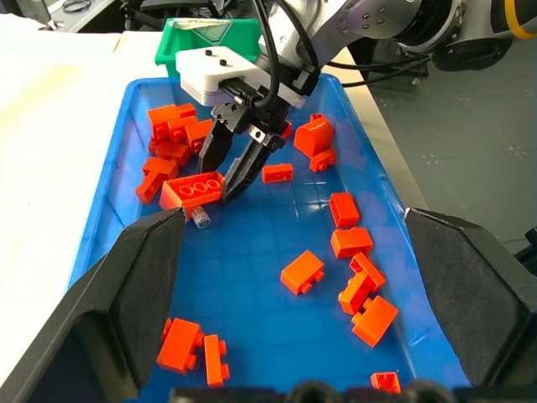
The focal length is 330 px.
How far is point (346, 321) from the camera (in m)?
0.242
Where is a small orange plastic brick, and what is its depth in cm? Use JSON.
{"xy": [304, 270], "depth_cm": 25.4}
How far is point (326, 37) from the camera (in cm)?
24.3
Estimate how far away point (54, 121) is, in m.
0.408
